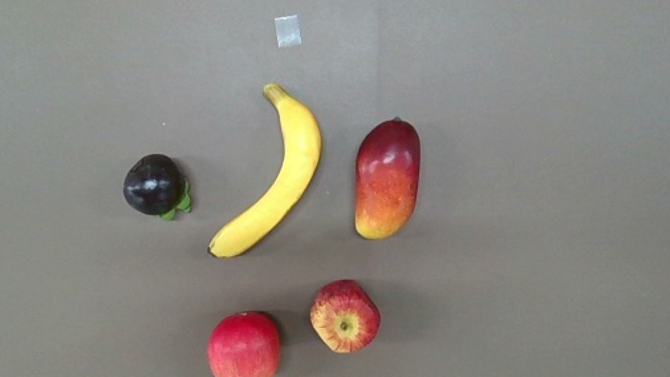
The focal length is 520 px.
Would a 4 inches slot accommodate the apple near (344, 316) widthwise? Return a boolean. True
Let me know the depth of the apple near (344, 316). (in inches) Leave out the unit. 20.1
